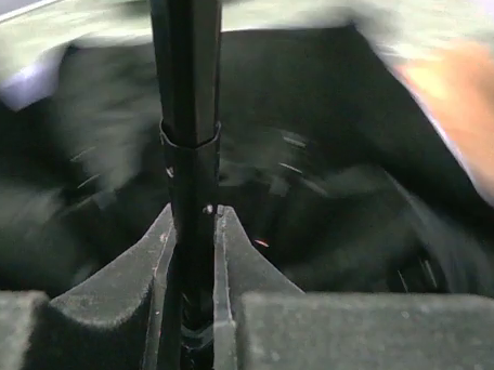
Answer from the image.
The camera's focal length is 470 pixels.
[request] How much space is there between your fingertips and the thin dark shaft located at (x=186, y=103)? Measure in centimeters. Number only.
[reply] 7.9
